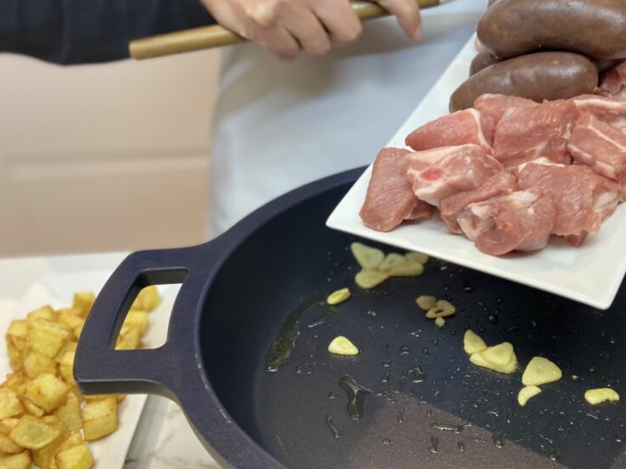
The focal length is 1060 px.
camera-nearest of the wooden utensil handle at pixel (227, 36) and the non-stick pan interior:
The non-stick pan interior
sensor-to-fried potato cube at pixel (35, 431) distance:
58.6 centimeters
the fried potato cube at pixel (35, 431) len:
2.8 centimeters
